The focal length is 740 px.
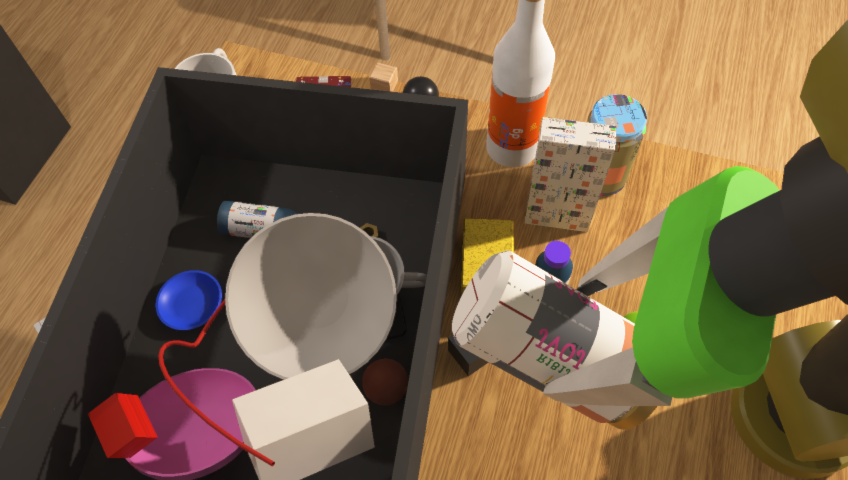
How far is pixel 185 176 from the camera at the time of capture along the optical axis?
1.033 metres

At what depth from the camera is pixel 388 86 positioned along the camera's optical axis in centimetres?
111.1

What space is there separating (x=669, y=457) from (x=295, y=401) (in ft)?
1.437

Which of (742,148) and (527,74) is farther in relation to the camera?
(742,148)

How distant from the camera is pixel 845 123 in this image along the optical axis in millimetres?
287

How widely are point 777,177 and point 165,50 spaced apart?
1762 mm

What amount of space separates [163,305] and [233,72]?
338 millimetres

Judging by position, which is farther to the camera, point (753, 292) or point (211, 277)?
point (211, 277)

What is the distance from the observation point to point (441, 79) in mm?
2093

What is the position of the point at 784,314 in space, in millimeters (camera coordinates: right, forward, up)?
(458, 935, -95)

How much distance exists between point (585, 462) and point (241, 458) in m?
0.399

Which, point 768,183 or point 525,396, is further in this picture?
point 525,396

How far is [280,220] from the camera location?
0.791m

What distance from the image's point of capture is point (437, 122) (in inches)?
36.61

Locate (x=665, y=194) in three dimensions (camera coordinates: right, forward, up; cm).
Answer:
(33.8, 103.0, 6.4)

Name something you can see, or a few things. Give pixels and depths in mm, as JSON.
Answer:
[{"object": "ball", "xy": [385, 382], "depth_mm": 844}]

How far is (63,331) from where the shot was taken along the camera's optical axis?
0.781 metres

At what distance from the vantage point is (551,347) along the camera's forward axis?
516 mm
